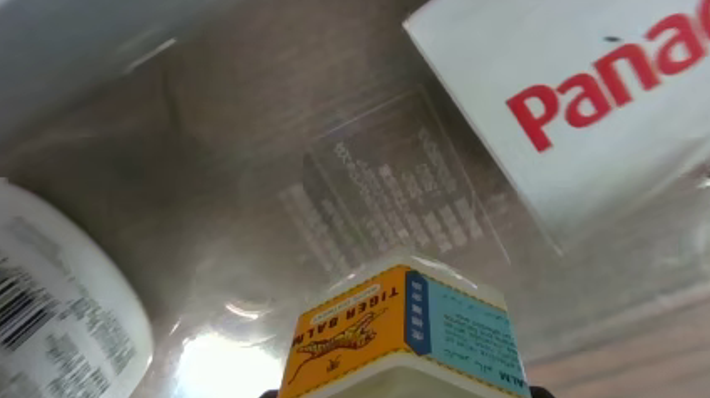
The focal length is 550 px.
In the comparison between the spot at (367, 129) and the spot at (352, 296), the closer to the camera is the spot at (352, 296).
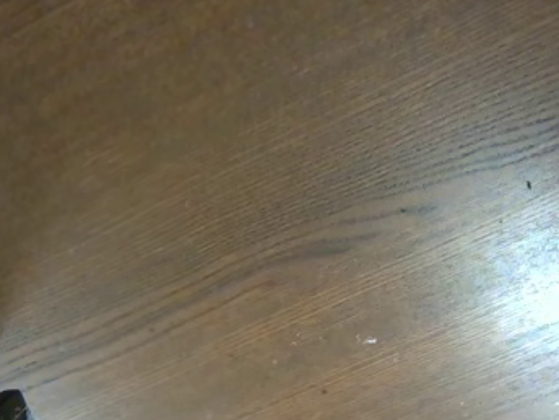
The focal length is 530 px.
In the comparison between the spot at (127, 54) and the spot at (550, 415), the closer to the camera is the spot at (127, 54).
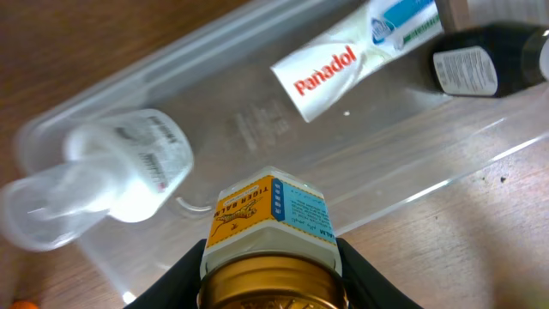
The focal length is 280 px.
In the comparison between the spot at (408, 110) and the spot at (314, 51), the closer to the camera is the spot at (314, 51).
